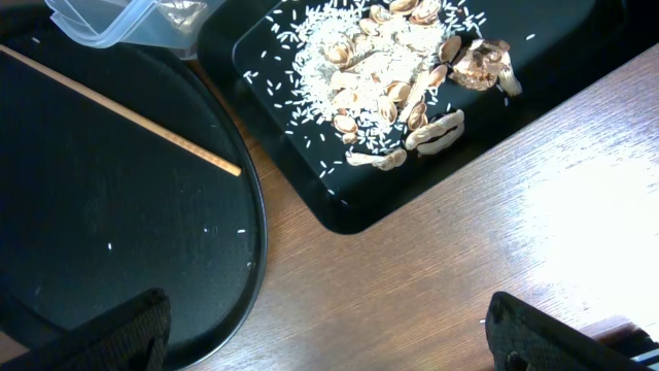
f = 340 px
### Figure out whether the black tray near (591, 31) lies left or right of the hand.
right

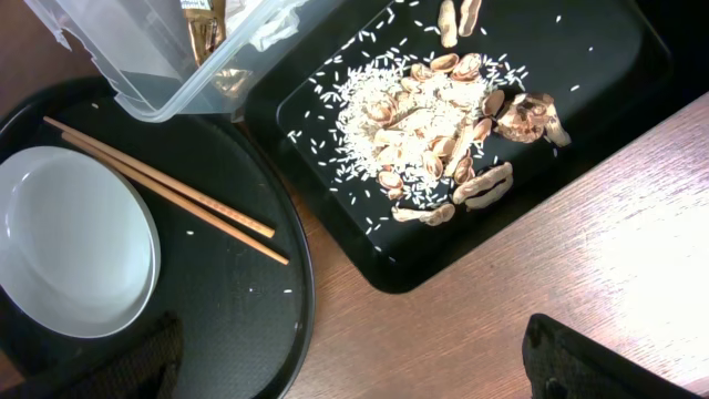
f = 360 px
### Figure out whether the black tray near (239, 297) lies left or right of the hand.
left

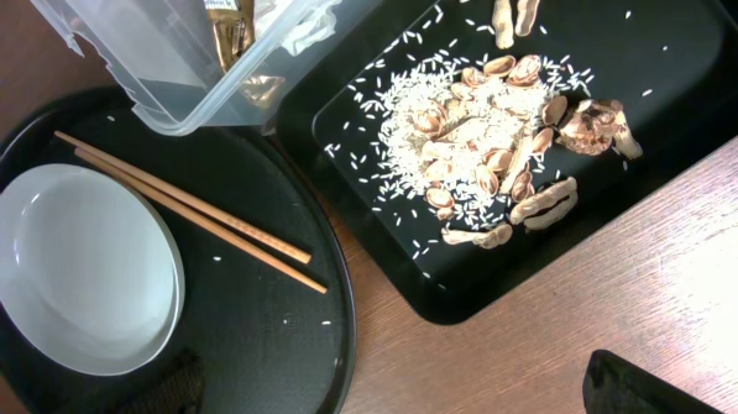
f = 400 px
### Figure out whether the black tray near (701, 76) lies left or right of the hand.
right

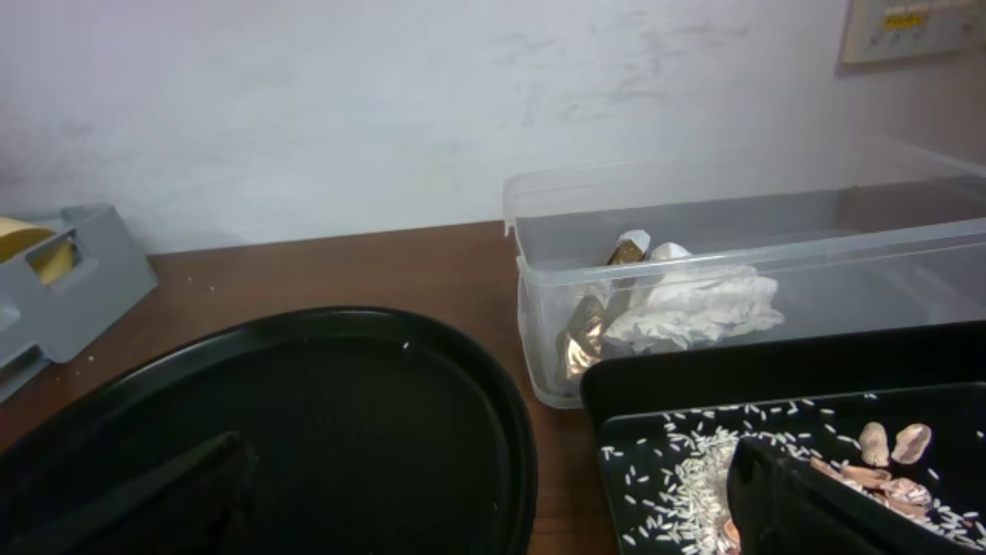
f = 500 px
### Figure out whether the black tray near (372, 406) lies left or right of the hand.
left

